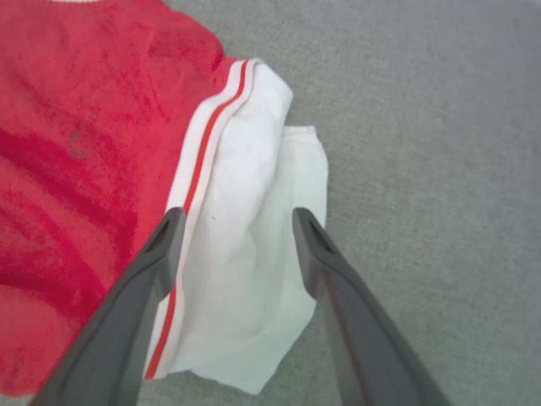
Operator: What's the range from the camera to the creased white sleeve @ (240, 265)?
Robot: Approximately 114 mm.
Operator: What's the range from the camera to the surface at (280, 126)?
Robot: Approximately 131 mm.
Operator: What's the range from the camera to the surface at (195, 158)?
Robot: Approximately 118 mm.
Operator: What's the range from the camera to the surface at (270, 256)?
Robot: Approximately 126 mm.
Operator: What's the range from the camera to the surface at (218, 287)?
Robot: Approximately 113 mm.
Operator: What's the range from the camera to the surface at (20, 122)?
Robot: Approximately 117 mm.
